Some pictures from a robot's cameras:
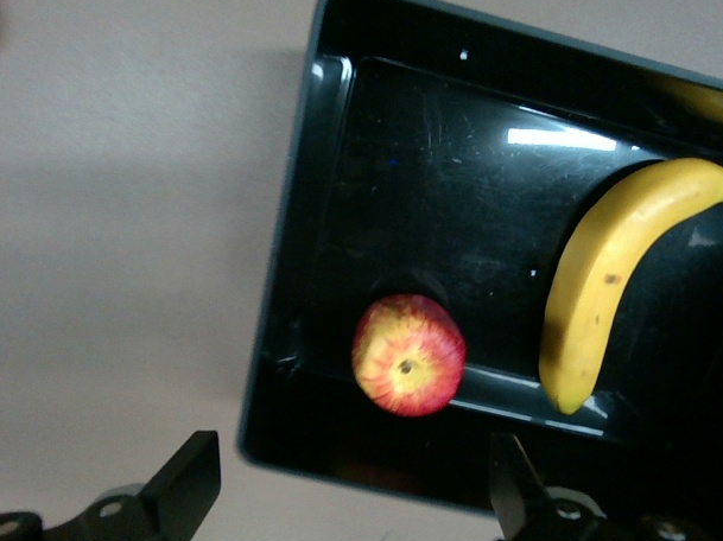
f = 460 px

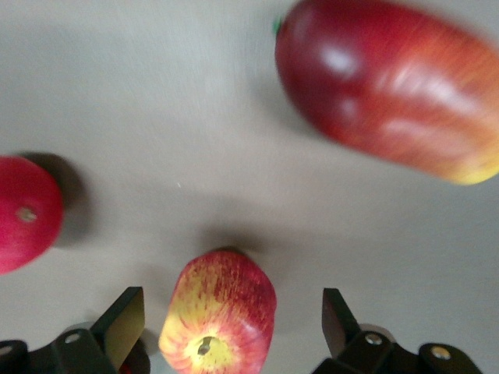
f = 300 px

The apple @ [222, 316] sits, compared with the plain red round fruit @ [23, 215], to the right in the photo.
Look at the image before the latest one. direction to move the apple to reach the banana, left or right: right
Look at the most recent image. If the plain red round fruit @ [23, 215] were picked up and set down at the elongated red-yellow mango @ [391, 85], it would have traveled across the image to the right.
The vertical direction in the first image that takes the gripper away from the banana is down.
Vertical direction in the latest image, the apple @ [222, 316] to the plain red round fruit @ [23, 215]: up.
